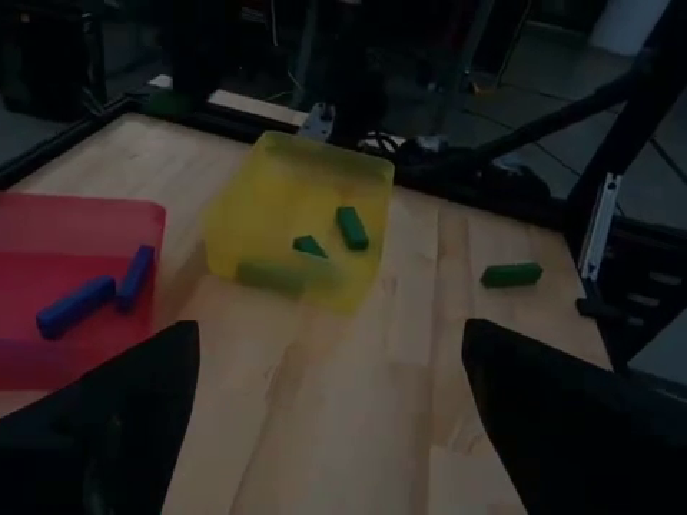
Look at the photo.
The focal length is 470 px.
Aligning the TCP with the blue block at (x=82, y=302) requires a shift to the left.
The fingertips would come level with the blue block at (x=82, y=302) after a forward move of 11 in.
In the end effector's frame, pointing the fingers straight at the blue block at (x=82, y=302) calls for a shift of 8 in left and 5 in down.
